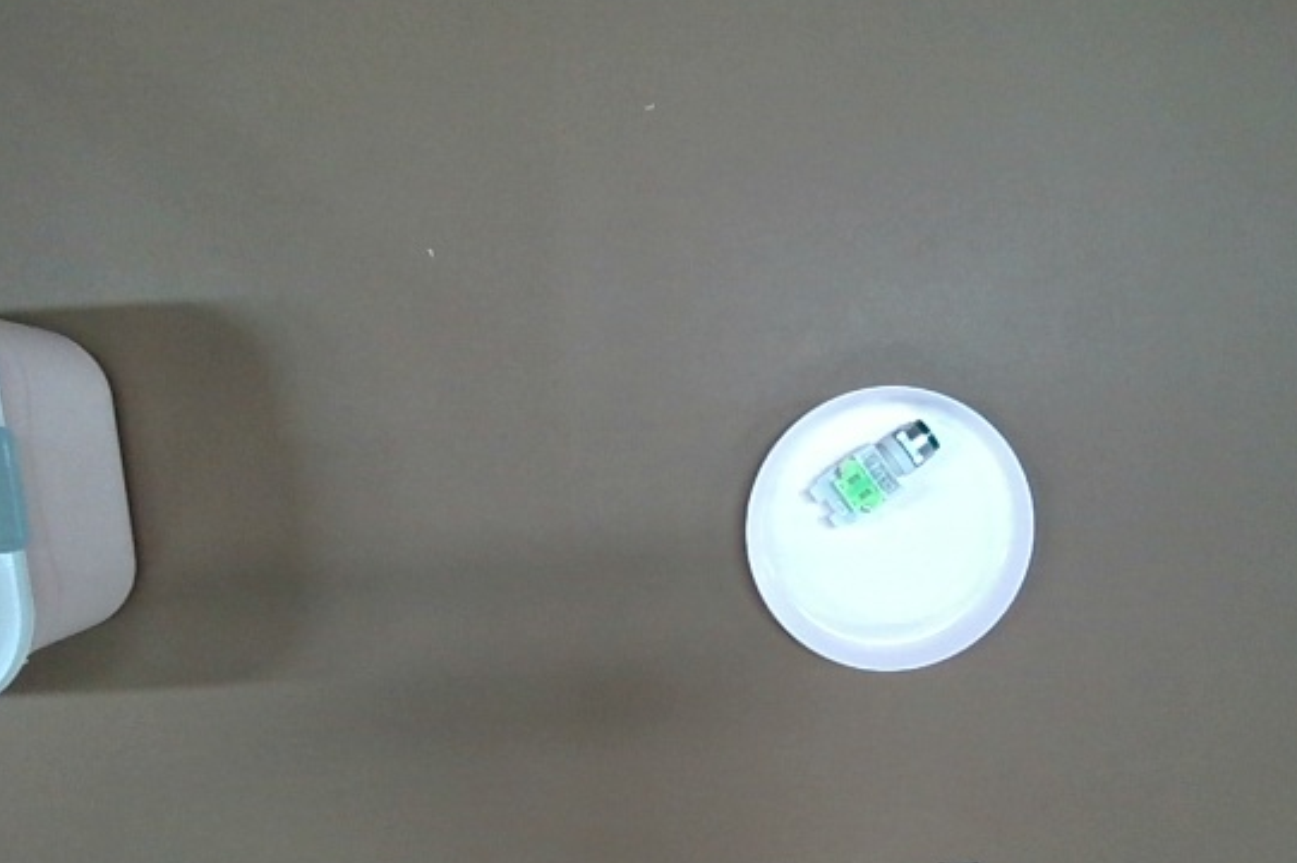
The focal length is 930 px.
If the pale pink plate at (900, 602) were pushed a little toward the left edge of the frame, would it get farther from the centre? no
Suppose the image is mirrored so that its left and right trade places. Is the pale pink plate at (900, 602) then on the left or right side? left
